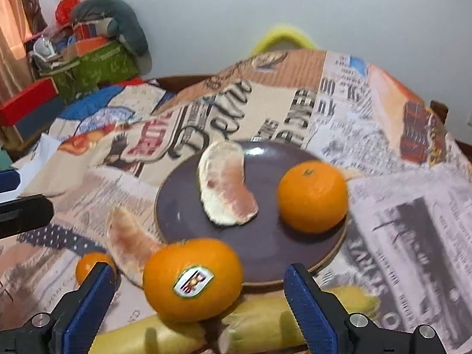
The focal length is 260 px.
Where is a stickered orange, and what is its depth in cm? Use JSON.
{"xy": [193, 280], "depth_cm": 13.2}
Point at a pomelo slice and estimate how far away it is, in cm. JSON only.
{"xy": [225, 191], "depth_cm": 26.2}
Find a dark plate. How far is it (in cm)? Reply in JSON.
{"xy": [261, 255], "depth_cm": 22.3}
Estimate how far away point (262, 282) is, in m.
0.188
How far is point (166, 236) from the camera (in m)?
0.237
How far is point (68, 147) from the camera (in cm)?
43.7
